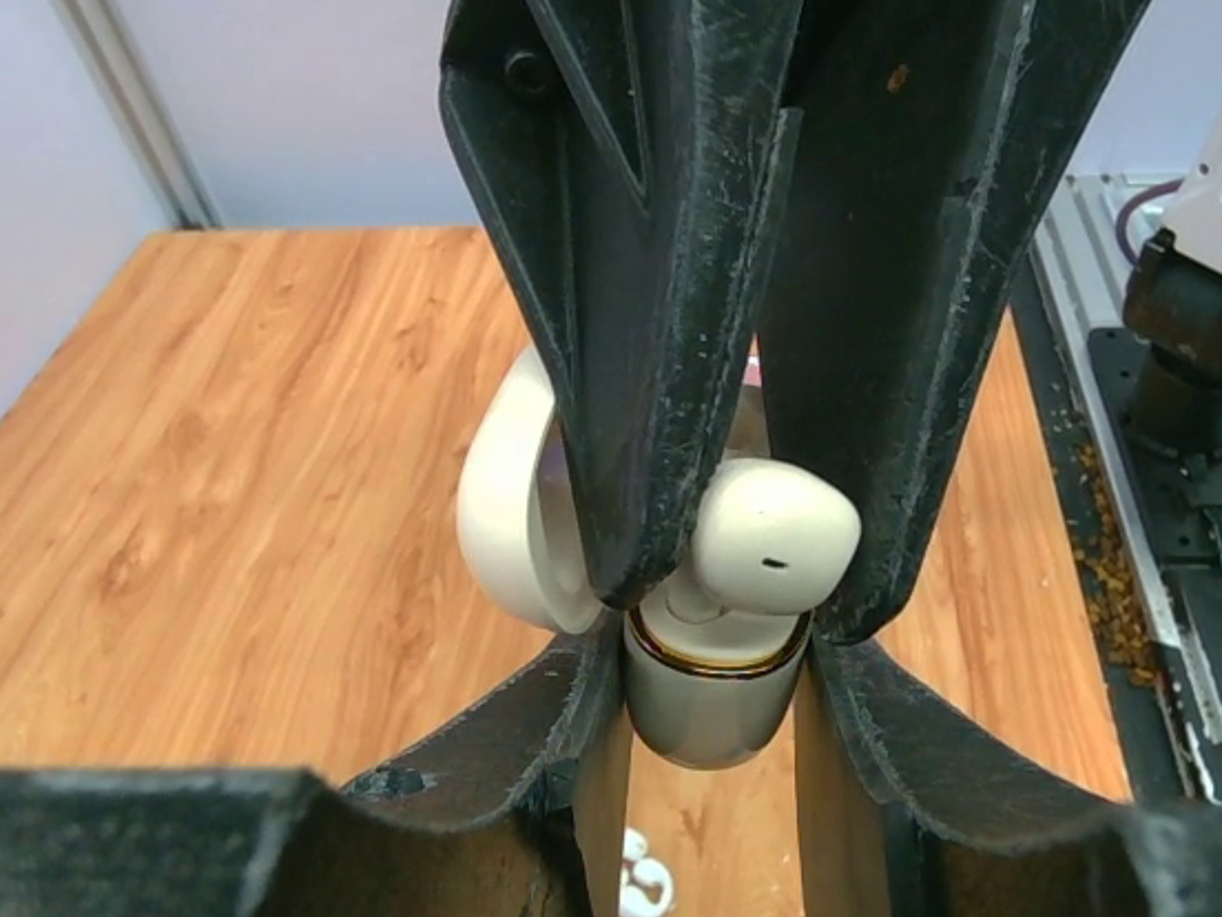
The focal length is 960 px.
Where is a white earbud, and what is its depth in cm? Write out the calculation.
Location: (773, 534)
Edges: (698, 528), (840, 578)
Size in pixels = sqrt((840 - 698)^2 + (578 - 528)^2) = 151 px
Actual size: about 1.5 cm
Distance from the camera = focal length * actual size / size in pixels = 960 * 1.5 / 151 = 9.5 cm
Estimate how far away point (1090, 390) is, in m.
0.63
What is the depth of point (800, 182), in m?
0.12
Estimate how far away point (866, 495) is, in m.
0.10
